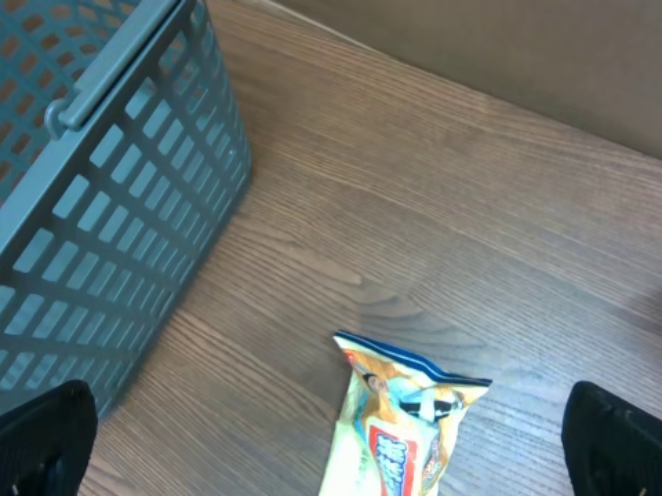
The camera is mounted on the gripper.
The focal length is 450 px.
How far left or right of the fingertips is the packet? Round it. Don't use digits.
Three inches to the right.

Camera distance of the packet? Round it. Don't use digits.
Fourteen inches.

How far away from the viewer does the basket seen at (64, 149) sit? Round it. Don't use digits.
Nine inches.

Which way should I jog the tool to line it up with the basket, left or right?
Left.

